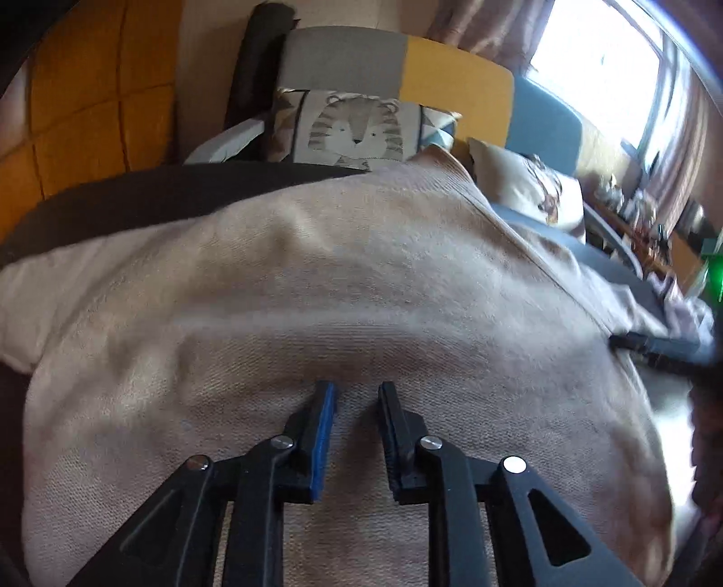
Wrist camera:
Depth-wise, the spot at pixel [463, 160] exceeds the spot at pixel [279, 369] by 0.584 metres.
